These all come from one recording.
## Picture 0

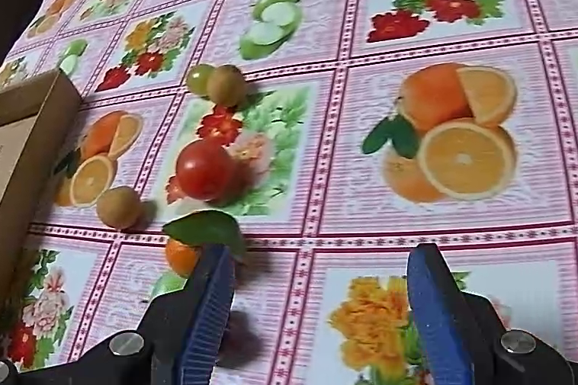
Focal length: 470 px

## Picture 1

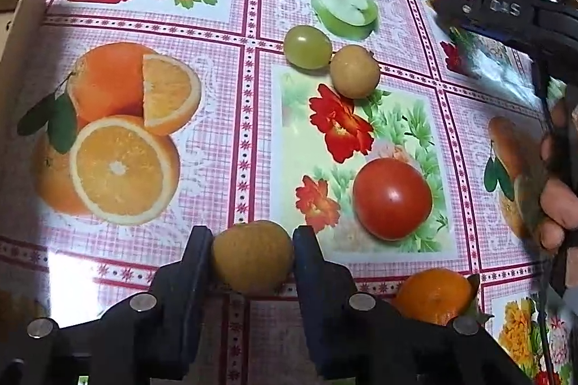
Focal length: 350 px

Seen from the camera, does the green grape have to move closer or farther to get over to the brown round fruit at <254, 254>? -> closer
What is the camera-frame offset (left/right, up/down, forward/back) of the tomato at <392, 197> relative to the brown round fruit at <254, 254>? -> right: 5.4 centimeters / up: 1.5 centimeters / forward: 1.7 centimeters
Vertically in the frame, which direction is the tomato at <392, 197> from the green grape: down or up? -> down
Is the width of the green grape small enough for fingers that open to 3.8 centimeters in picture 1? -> yes
